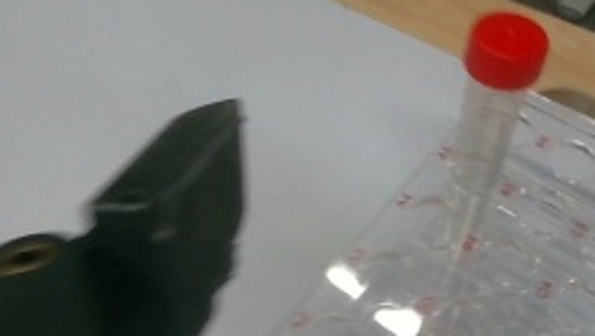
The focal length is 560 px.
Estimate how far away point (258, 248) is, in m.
0.240
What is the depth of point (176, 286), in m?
0.066
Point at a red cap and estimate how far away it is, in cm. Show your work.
Pixel: (507, 44)
Edges: (471, 39), (544, 64)
Span in the image = √((544 - 471)² + (64 - 39)²) = 77 px
Real span ≈ 2.0 cm
Distance from the camera = focal length · real span / span in the image = 560 · 2.0 / 77 = 14.5 cm
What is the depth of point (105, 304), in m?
0.066
